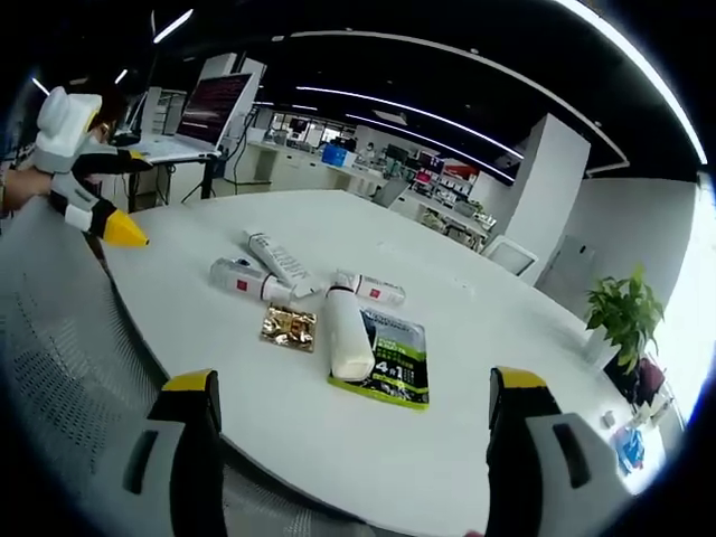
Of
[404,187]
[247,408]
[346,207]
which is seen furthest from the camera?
[404,187]

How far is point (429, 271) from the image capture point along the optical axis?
601 mm

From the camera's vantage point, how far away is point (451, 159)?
4.59 m

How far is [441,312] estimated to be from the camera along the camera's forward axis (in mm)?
432

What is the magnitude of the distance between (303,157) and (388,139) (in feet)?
10.63

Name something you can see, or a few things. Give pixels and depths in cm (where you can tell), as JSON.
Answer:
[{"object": "potted plant", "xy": [621, 320]}, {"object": "long white tube", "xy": [279, 264], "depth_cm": 35.5}, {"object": "red label", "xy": [243, 283], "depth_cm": 28.6}, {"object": "green-and-black packet", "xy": [394, 357], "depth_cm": 27.8}, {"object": "laptop", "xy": [201, 120], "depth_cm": 49.1}, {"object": "white table", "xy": [470, 337], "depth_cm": 38.5}]

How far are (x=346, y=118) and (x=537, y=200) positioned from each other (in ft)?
15.23

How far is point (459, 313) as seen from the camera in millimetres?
450

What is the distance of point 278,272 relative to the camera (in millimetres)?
348

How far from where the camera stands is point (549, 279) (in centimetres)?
235.7

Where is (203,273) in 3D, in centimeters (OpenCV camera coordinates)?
(-22.3, 0.8, 29.5)

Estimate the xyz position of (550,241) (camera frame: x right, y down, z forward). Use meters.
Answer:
(2.231, -0.310, 1.996)

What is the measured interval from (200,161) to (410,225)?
2.805 feet

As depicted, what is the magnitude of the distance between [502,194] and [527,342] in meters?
5.17

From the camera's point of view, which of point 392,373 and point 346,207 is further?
point 346,207

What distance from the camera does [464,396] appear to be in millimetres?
253

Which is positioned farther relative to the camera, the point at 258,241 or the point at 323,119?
the point at 323,119

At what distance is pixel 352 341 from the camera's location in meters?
0.23
